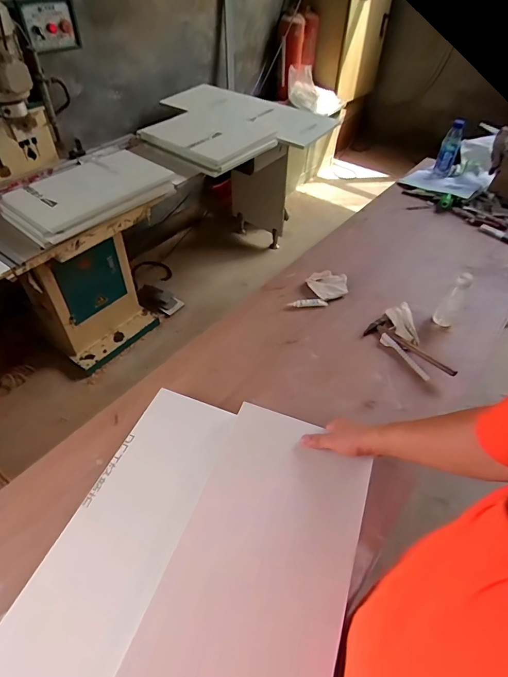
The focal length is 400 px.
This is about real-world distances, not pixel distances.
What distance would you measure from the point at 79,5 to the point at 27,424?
1860 millimetres

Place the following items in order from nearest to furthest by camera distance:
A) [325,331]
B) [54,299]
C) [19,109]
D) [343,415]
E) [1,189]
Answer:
1. [343,415]
2. [325,331]
3. [19,109]
4. [1,189]
5. [54,299]

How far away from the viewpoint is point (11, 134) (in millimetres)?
1360

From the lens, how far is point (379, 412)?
0.90 m

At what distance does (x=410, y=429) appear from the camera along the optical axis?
614 mm

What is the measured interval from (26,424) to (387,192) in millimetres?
1738

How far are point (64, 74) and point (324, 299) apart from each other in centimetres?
177.5

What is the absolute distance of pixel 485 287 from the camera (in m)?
1.22

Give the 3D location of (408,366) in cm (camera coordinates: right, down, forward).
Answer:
(38.0, 6.8, 97.5)

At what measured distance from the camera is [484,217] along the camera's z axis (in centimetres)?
142.7

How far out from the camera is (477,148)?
1861mm

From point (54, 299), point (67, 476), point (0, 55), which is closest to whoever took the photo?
point (67, 476)

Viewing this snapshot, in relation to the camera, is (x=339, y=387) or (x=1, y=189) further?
(x=1, y=189)

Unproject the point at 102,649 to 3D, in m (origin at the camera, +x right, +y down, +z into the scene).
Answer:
(-0.238, 0.489, 0.623)

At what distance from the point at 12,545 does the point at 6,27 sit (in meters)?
1.40

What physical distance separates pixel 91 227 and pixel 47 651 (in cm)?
116.1

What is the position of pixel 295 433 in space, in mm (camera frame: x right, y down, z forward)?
(79, 180, 750)

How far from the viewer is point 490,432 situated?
410 mm

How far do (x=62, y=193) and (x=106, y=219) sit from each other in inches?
6.37

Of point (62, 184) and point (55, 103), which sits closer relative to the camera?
point (62, 184)

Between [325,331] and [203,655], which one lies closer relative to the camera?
[203,655]

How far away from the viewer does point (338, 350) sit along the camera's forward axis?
1004 mm

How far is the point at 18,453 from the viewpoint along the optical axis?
1574 mm
